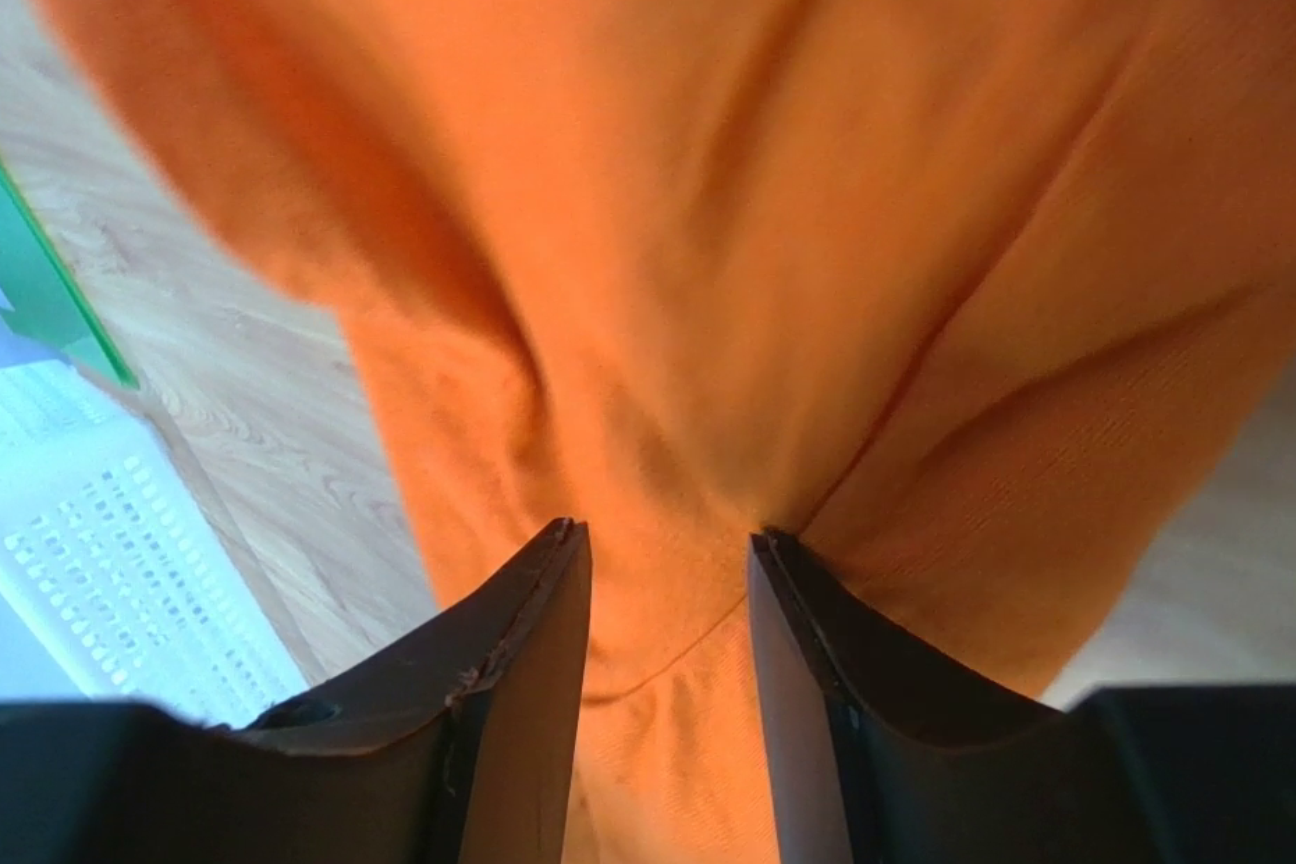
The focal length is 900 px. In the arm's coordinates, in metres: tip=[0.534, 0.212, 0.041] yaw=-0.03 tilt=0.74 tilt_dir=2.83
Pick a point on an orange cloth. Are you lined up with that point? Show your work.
Orange cloth: pixel (826, 231)
Where the gripper would land if lowered vertically: (705, 491)
Error right in the image: about 0.013 m
Error up in the image: about 0.052 m
Image right, in the arm's axes = (cos(yaw), sin(yaw)) = (cos(-0.03), sin(-0.03)) = (1.000, -0.030)
Image up, in the arm's axes = (-sin(yaw), cos(yaw)) = (0.030, 1.000)
Move = error right * image right + error up * image up = 0.013 * (1.000, -0.030) + 0.052 * (0.030, 1.000) = (0.015, 0.052) m
Goal = tip + move = (0.534, 0.212) + (0.015, 0.052) = (0.549, 0.264) m
Distance to move = sqrt(0.015^2 + 0.052^2) = 0.054 m
Lined up (within 0.02 m)? 0.054 >= 0.02, so no
